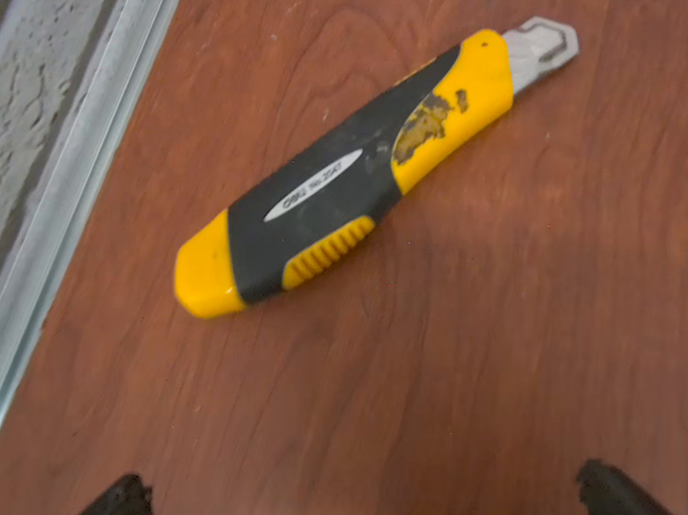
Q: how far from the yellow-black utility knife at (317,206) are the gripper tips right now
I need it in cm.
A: Around 8.0 centimeters.
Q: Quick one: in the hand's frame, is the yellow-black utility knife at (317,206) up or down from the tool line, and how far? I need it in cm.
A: 2.7 centimeters up.
